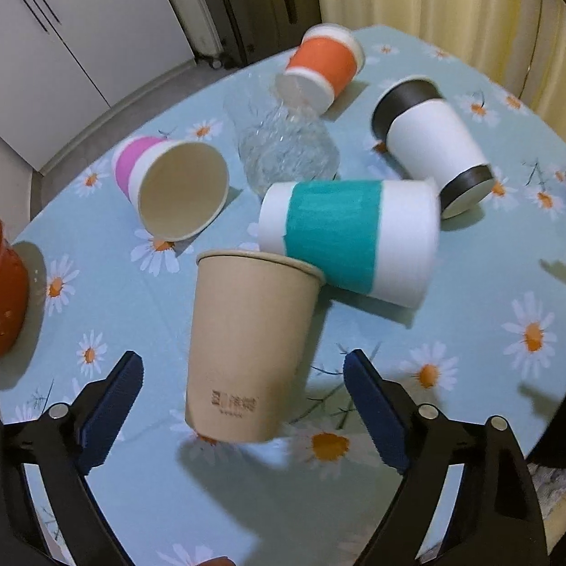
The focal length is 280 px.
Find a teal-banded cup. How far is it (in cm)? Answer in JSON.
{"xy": [371, 234], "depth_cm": 11.8}
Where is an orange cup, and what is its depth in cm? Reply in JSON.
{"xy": [328, 57], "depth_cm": 19.0}
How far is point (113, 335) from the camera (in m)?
0.20
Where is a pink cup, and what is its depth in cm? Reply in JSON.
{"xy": [174, 183], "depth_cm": 17.4}
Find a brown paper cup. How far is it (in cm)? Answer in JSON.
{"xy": [255, 300], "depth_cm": 12.0}
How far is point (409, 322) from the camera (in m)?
0.15
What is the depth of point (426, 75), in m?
0.23
